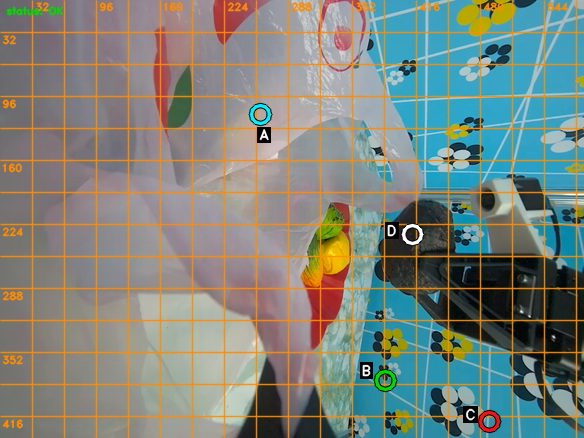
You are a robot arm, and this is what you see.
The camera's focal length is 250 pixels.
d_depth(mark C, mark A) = 46.4 cm
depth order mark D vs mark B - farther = mark B
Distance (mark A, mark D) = 15.2 cm
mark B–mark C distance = 23.3 cm
